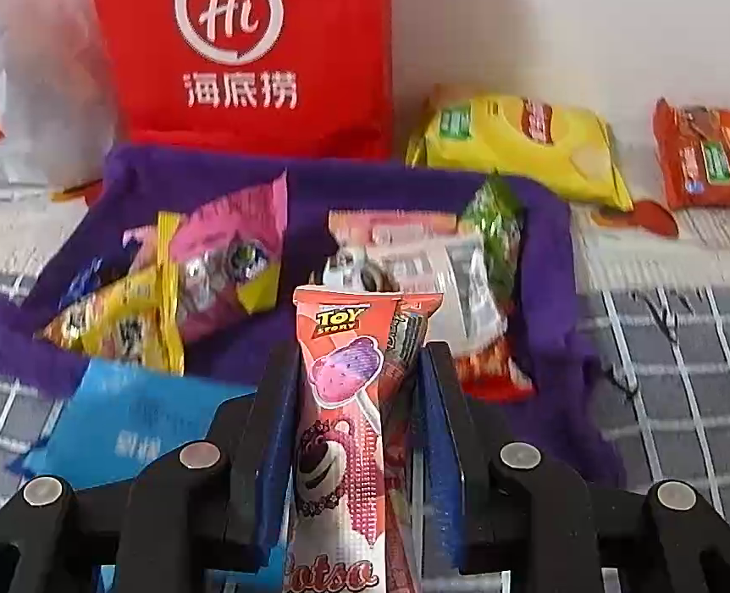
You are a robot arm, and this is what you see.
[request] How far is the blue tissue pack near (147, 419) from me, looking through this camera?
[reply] Maybe 21.1cm.
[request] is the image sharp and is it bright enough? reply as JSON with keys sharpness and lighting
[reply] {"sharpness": "somewhat soft", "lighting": "bright enough"}
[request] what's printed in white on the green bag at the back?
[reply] That bag is red, not green; it says Hi and 海底捞.
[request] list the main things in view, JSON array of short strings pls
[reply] ["black gripper fingers", "pink Toy Story packet", "purple cloth-lined bin", "assorted snack packets", "blue packet", "red bag with white logo", "yellow snack bag", "red snack bag", "grey checked cloth"]
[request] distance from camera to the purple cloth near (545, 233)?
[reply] About 33.7cm from the camera.
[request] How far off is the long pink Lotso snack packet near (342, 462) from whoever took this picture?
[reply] Depth: 9.4cm.
